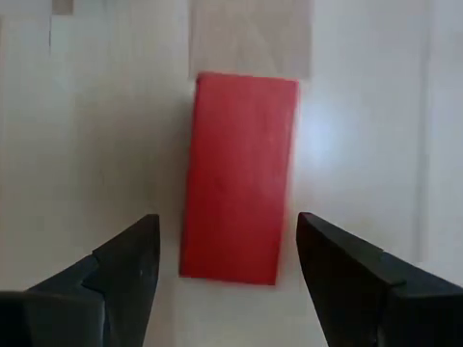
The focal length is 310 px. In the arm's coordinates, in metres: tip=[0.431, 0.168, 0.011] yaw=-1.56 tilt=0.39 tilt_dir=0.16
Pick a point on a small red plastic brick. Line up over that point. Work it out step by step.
Small red plastic brick: pixel (238, 178)
Going straight down, the gripper lands at: (224, 228)
Offset right in the picture ≈ 0.003 m
Offset up in the picture ≈ 0.017 m
Picture right, in the arm's axes = (cos(yaw), sin(yaw)) = (cos(-1.56), sin(-1.56)) = (0.011, -1.000)
Picture up, in the arm's axes = (-sin(yaw), cos(yaw)) = (1.000, 0.011)
Move = offset right × picture right + offset up × picture up = 0.003 × (0.011, -1.000) + 0.017 × (1.000, 0.011) = (0.017, -0.003) m
Goal = tip + move = (0.431, 0.168) + (0.017, -0.003) = (0.448, 0.165) m
Length of the move = √(0.017² + (-0.003)²) = 0.017 m
Lined up already (within 0.02 m)? 0.017 < 0.02, so yes
